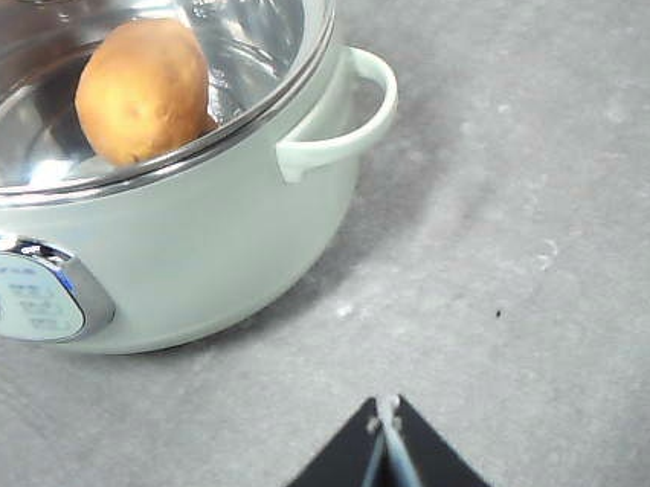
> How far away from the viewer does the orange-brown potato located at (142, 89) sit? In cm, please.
35.8 cm
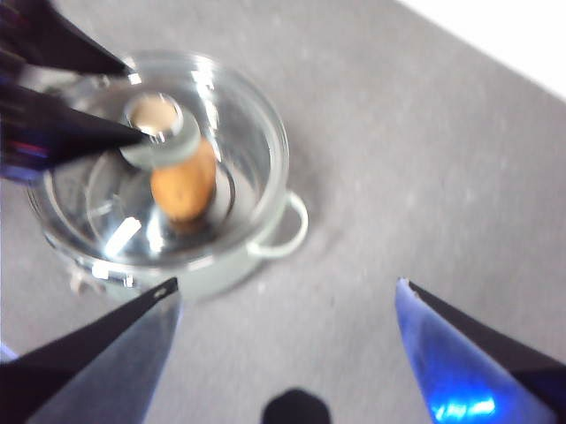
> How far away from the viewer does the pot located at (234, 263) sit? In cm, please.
38.3 cm
